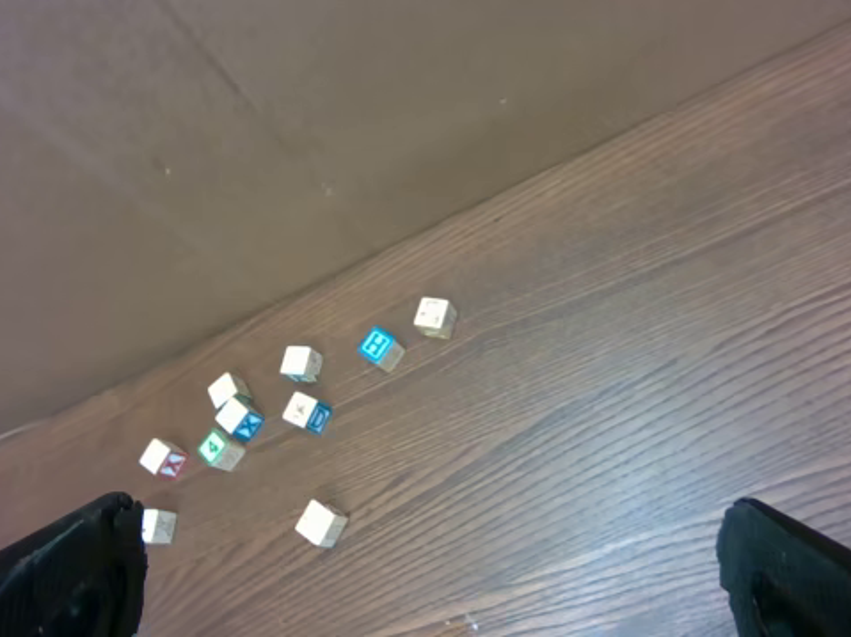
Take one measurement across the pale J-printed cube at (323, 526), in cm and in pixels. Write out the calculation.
Actual size ≈ 3.9 cm
Endpoints: (302, 515), (339, 535)
Apparent size = √((339 - 302)² + (535 - 515)²) = 42 px
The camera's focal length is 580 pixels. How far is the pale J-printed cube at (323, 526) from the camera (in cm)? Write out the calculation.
Depth = focal length · actual size / apparent size = 580 · 3.9 / 42 = 53.9 cm
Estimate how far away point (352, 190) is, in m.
0.582
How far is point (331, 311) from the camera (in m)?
0.660
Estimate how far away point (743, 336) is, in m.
0.487
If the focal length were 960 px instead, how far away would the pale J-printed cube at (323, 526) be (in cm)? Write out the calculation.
Depth = focal length · actual size / apparent size = 960 · 3.9 / 42 = 89.1 cm
